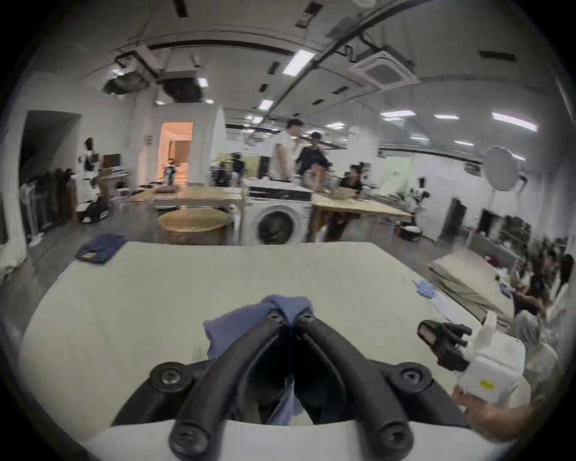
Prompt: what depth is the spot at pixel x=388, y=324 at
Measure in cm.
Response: The depth is 49.9 cm.

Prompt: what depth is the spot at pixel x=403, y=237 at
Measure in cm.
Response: The depth is 344.8 cm.

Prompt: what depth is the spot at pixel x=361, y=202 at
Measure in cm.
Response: The depth is 218.3 cm.

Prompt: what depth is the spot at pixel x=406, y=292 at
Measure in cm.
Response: The depth is 69.2 cm.

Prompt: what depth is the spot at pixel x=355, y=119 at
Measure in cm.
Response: The depth is 577.3 cm.

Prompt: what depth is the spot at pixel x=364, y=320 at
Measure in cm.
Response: The depth is 52.2 cm.

